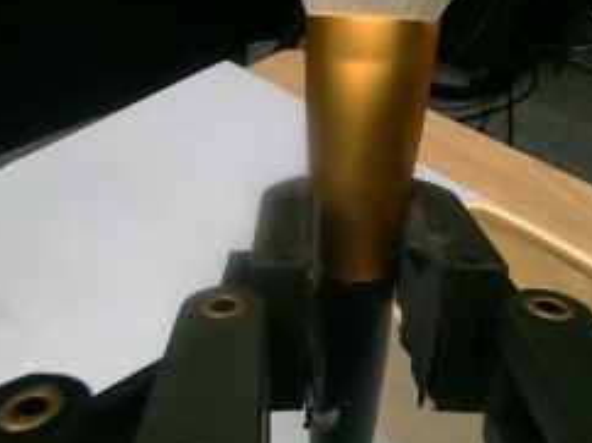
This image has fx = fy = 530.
Please tell me the depth of the gold ferrule near (x=370, y=52) as seen from the camera. In centimeters, please. -> 7 cm
Does the gold ferrule near (x=370, y=52) surpass 4 cm in width? -> No
Estimate the actual length of the gold ferrule near (x=370, y=52). In centimeters, please. -> 4 cm
